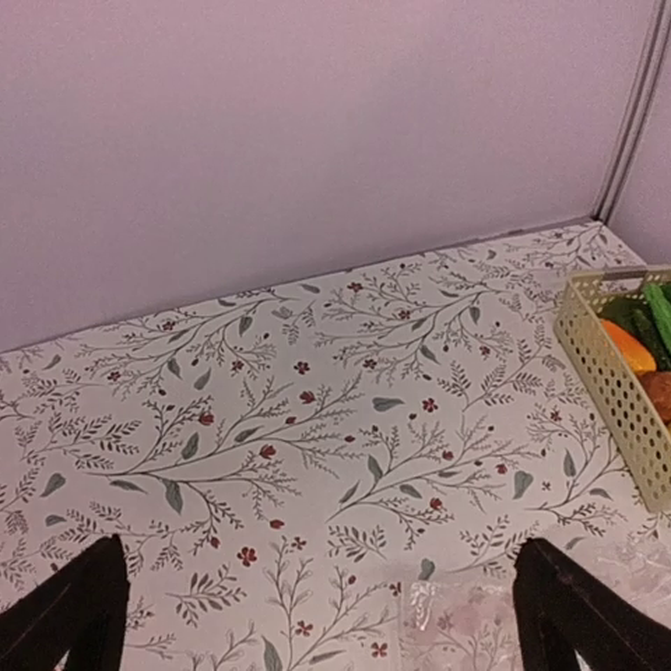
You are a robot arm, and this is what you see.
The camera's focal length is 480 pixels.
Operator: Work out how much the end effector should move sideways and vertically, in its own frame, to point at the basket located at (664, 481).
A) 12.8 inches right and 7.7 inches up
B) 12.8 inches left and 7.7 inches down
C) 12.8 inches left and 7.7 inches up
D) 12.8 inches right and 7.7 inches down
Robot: D) 12.8 inches right and 7.7 inches down
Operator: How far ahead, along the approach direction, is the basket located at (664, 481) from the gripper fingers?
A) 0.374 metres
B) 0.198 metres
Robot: B) 0.198 metres
